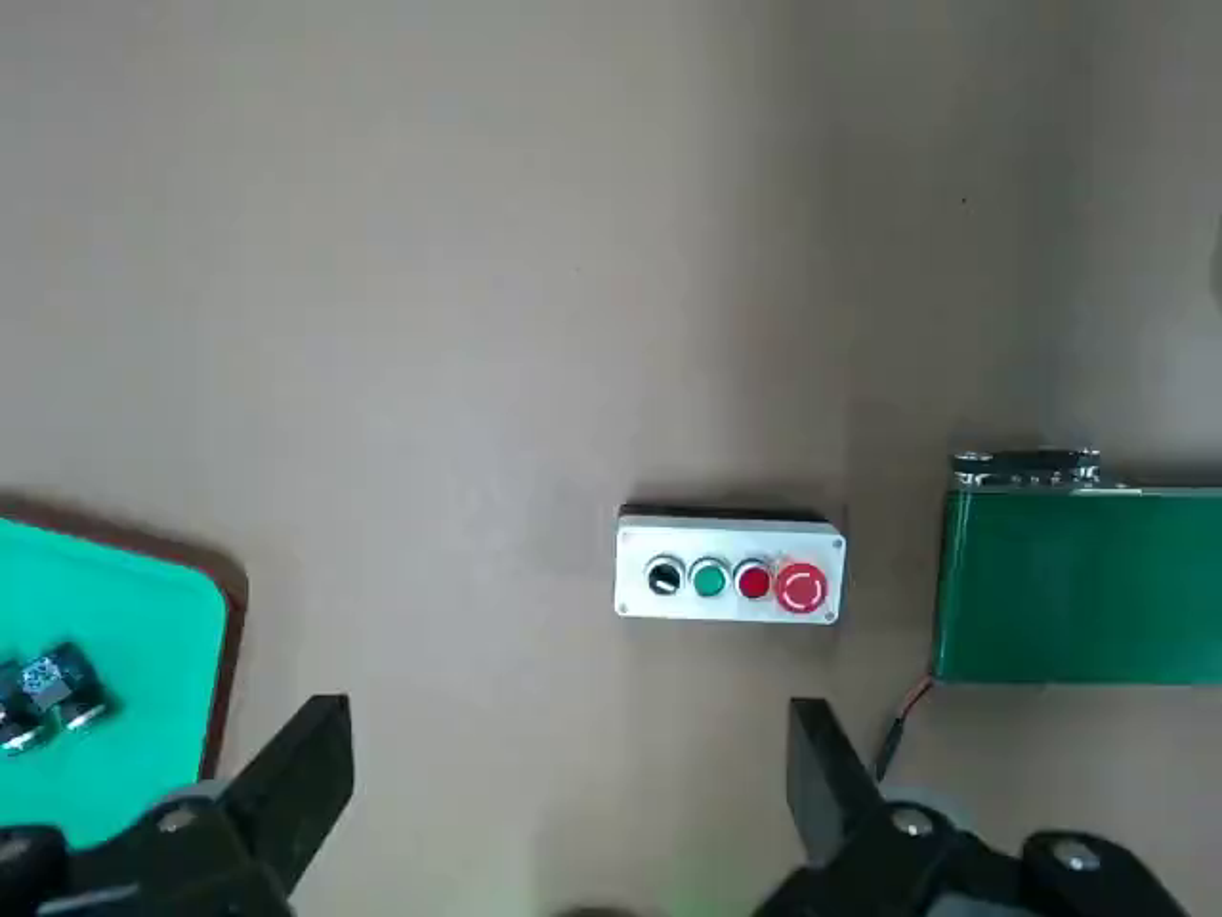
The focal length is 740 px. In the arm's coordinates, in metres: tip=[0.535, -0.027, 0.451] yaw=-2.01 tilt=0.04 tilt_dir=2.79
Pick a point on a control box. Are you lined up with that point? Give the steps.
Control box: pixel (690, 564)
Going straight down, the gripper lands at: (611, 437)
Error right in the image ≈ 0.060 m
Error up in the image ≈ -0.087 m
Image right, in the arm's axes = (cos(yaw), sin(yaw)) = (cos(-2.01), sin(-2.01)) = (-0.425, -0.905)
Image up, in the arm's axes = (-sin(yaw), cos(yaw)) = (0.905, -0.425)
Move = error right × image right + error up × image up = 0.060 × (-0.425, -0.905) + (-0.087) × (0.905, -0.425) = (-0.104, -0.017) m
Goal = tip + move = (0.535, -0.027) + (-0.104, -0.017) = (0.431, -0.044) m
Distance to move = √((-0.104)² + (-0.017)²) = 0.105 m
Lined up (within 0.02 m)? 0.105 ≥ 0.02, so no
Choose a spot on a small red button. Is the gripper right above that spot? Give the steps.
Small red button: pixel (799, 583)
Going straight down, the gripper lands at: (611, 437)
Error right in the image ≈ 0.138 m
Error up in the image ≈ -0.098 m
Image right, in the arm's axes = (cos(yaw), sin(yaw)) = (cos(-2.01), sin(-2.01)) = (-0.425, -0.905)
Image up, in the arm's axes = (-sin(yaw), cos(yaw)) = (0.905, -0.425)
Move = error right × image right + error up × image up = 0.138 × (-0.425, -0.905) + (-0.098) × (0.905, -0.425) = (-0.147, -0.083) m
Goal = tip + move = (0.535, -0.027) + (-0.147, -0.083) = (0.388, -0.110) m
Distance to move = √((-0.147)² + (-0.083)²) = 0.169 m
Lined up (within 0.02 m)? 0.169 ≥ 0.02, so no
